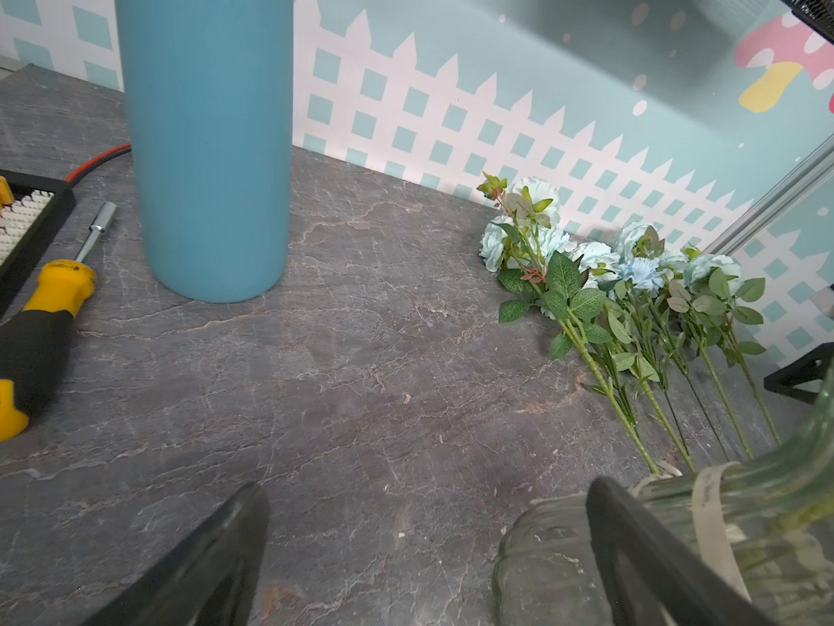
[INFO] Gripper-view vertical move to the blue vase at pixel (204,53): Up.
[INFO] gap fingertips the yellow-and-black screwdriver: 8.6 inches.
[INFO] gripper lateral delta to the blue vase: Left: 4.1 inches.
